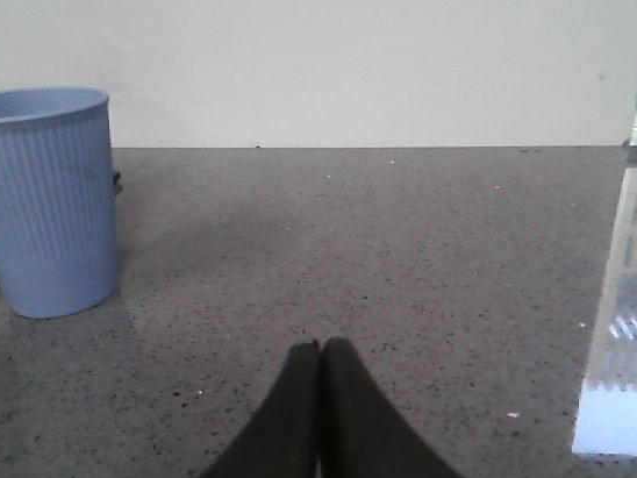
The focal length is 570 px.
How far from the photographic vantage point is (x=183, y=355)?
268mm

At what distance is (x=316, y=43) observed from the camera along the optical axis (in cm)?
53.5

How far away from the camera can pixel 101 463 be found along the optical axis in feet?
0.689

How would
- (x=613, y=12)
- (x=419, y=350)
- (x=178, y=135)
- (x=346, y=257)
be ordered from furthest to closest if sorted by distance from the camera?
(x=178, y=135)
(x=613, y=12)
(x=346, y=257)
(x=419, y=350)

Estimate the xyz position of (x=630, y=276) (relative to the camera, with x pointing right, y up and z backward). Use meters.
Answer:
(0.175, -0.021, -0.320)

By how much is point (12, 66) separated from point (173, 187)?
251 millimetres

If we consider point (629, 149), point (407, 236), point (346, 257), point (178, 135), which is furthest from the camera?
point (178, 135)

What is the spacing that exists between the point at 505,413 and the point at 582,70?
40.4 cm

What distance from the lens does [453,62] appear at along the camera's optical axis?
0.528 m

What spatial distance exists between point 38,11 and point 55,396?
0.452 m

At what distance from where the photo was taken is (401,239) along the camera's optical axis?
37.6 cm

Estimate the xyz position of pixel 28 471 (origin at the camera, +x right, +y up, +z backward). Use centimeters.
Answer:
(-10.4, -8.3, -20.8)

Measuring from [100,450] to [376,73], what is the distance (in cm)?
42.4

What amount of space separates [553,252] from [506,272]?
42 mm

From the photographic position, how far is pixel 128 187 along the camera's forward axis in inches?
18.97

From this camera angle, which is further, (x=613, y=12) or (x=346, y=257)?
(x=613, y=12)

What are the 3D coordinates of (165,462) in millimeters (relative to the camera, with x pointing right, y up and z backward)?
(-55, -81, -210)

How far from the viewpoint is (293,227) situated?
40.0 centimetres

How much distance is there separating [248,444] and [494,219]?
0.352 meters

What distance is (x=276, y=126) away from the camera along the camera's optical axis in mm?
573

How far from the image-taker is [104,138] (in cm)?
28.4

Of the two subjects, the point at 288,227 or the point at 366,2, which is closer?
the point at 288,227

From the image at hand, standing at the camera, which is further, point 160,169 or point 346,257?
point 160,169
